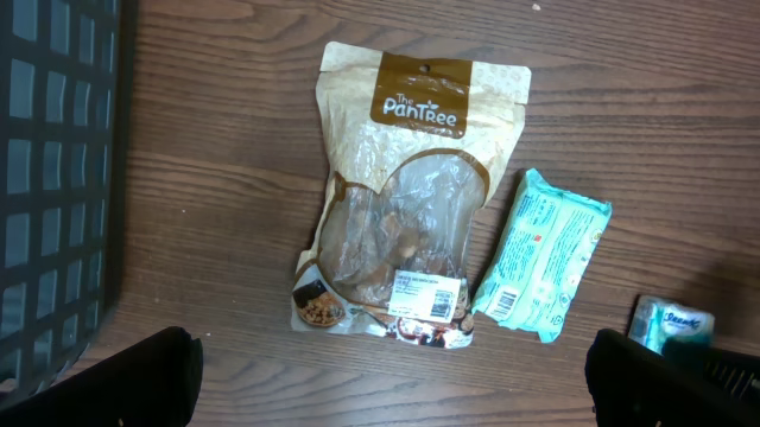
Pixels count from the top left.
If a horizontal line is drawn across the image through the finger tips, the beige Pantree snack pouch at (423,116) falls above it.
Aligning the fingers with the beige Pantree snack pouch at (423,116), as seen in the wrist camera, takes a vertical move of 1.3 centimetres up.
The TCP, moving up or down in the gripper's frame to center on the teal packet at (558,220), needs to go 6.0 centimetres down.
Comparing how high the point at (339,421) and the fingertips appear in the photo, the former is lower.
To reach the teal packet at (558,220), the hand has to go right.
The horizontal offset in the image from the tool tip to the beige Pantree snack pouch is 3.0 centimetres to the right.
